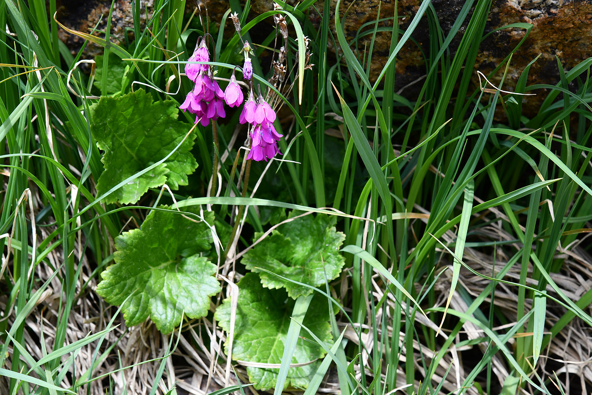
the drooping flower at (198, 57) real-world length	0.017 meters.
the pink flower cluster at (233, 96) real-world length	0.053 meters.
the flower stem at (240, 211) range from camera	0.272 meters.
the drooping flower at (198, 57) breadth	0.009 meters.
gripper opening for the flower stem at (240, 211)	0.002 meters.
